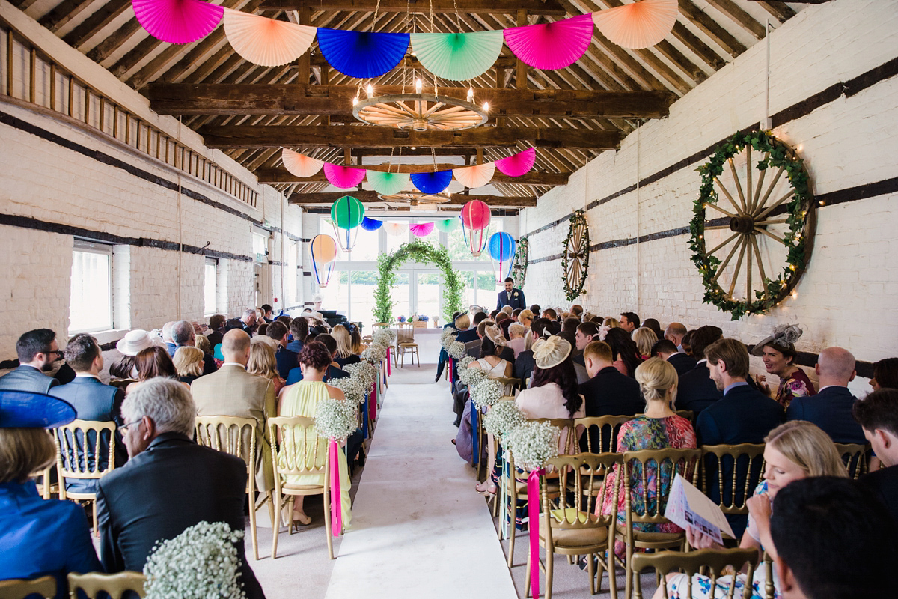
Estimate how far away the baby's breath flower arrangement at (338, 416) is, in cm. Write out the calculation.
Endpoints: (314, 419), (357, 419)
Real span ≈ 24.4 cm
Span in pixels = 357 - 314 = 43 px
Focal length ≈ 550 px
Depth = focal length · real span / span in pixels = 550 · 24.4 / 43 = 312.1 cm
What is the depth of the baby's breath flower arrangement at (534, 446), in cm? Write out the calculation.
Endpoints: (503, 443), (557, 443)
Real span ≈ 25.0 cm
Span in pixels = 557 - 503 = 54 px
Depth = focal length · real span / span in pixels = 550 · 25.0 / 54 = 254.6 cm
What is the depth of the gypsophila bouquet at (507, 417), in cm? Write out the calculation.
Endpoints: (486, 429), (518, 406)
Real span ≈ 21.5 cm
Span in pixels = √((518 - 486)² + (429 - 406)²) = 39 px
Depth = focal length · real span / span in pixels = 550 · 21.5 / 39 = 303.2 cm
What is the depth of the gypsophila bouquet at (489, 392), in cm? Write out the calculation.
Endpoints: (470, 392), (504, 392)
Real span ≈ 23.3 cm
Span in pixels = 504 - 470 = 34 px
Depth = focal length · real span / span in pixels = 550 · 23.3 / 34 = 376.9 cm
